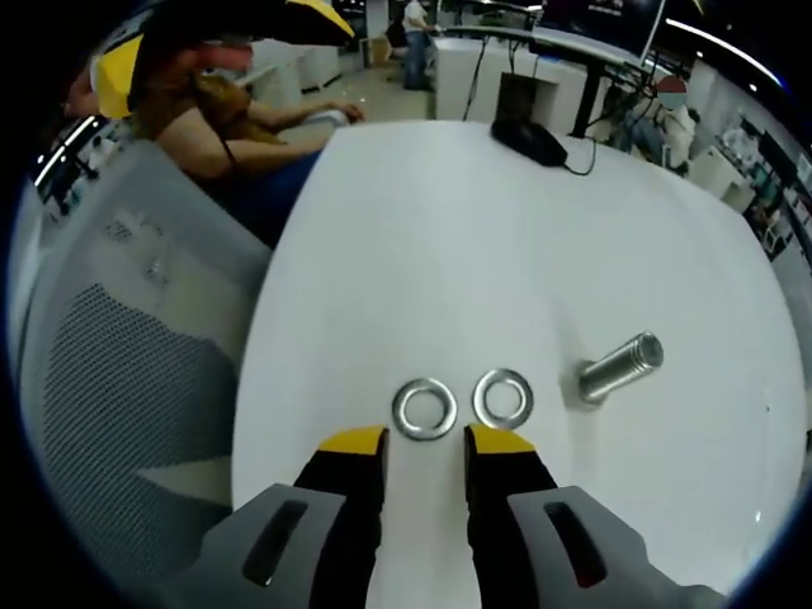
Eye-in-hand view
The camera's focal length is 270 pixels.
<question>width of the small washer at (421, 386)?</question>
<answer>36 millimetres</answer>
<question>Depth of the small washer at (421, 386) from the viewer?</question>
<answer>149 millimetres</answer>
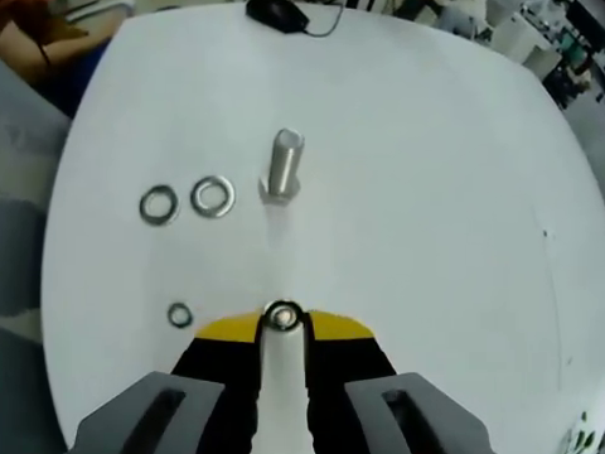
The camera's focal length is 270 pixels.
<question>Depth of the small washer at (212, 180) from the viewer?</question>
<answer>219 millimetres</answer>
